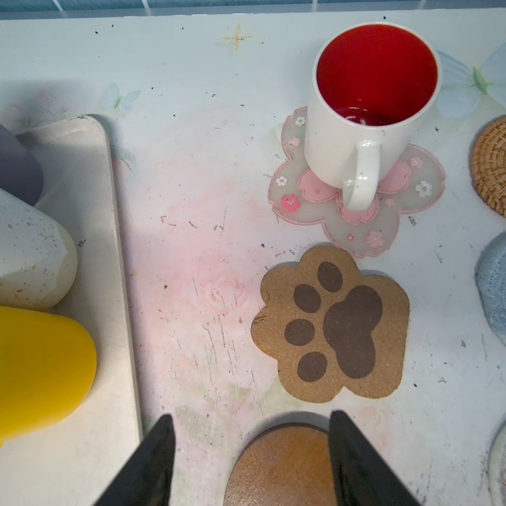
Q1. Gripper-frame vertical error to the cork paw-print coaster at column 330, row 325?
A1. down: 2.4 in

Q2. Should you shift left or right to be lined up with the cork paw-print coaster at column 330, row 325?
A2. right

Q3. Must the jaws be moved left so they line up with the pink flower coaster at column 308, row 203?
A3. no

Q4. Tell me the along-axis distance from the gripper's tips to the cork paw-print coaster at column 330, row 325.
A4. about 5.0 in

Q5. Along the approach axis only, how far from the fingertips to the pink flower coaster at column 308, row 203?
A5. about 7.9 in

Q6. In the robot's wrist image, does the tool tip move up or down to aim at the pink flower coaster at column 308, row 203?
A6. up

